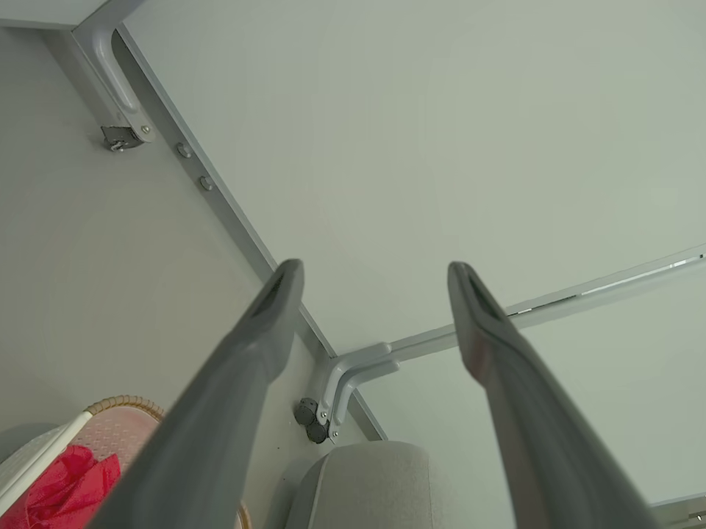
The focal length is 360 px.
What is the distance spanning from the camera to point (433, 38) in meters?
0.625

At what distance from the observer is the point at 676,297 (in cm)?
82.4

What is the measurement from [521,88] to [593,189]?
0.269m

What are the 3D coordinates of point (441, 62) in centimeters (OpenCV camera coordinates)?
(16.5, -37.6, 64.4)

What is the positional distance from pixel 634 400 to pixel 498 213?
2.426 ft

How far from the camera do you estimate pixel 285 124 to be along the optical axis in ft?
2.413

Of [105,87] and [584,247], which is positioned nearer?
[105,87]

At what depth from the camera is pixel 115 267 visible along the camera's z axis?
0.600m

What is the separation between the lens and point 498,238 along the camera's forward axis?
0.806 m

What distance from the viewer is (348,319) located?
96.9 centimetres

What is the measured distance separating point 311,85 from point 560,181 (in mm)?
547

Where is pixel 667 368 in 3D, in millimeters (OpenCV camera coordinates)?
(857, 285, 928)

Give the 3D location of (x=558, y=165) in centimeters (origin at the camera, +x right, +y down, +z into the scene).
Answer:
(42.3, -20.4, 71.1)

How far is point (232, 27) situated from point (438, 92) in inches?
16.07

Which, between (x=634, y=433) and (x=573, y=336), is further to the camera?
(x=634, y=433)

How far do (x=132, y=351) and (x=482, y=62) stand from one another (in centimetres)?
78.3

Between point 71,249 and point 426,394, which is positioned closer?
point 71,249

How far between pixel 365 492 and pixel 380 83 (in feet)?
2.490

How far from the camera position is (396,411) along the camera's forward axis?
1120 mm

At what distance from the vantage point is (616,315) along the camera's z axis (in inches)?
34.15

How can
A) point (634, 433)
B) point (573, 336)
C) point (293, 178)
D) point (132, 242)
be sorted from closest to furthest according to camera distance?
point (132, 242), point (293, 178), point (573, 336), point (634, 433)

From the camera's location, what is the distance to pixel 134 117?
642 mm

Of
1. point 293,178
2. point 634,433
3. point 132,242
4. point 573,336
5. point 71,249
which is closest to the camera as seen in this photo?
point 71,249
